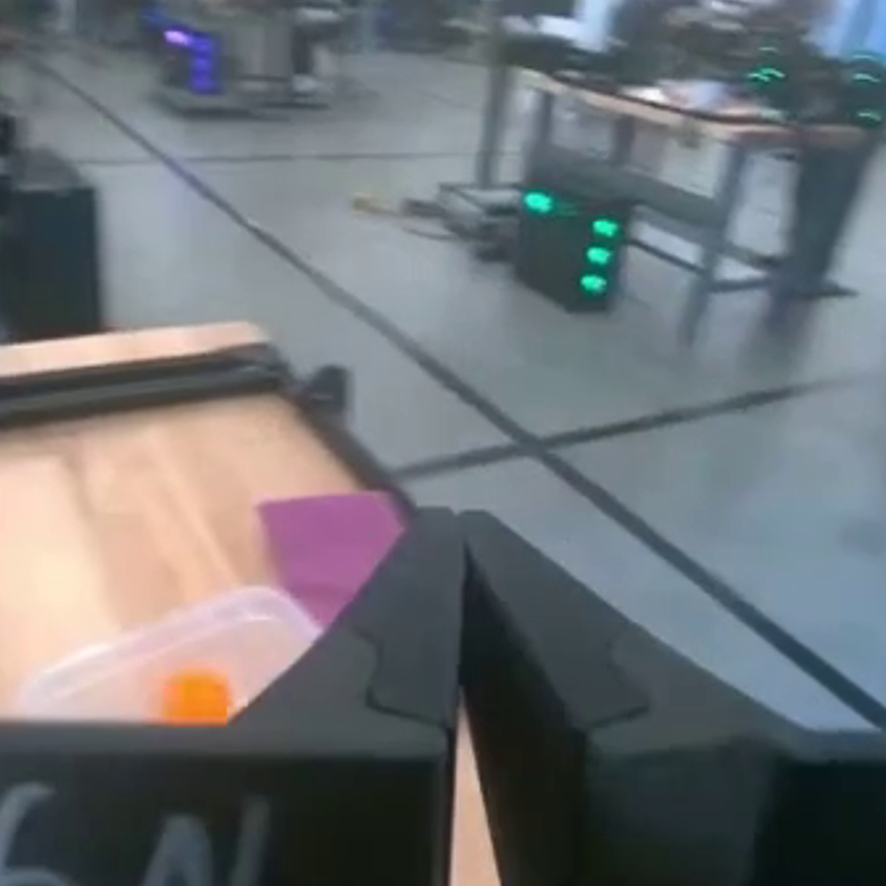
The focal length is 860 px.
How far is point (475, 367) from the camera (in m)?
3.059
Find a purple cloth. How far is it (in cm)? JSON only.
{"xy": [330, 531], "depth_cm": 67.9}
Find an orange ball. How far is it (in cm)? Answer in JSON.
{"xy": [196, 689], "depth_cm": 48.8}
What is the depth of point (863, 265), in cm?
462.4
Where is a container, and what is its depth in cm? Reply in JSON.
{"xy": [243, 634], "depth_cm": 53.3}
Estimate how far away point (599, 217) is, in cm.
343.2
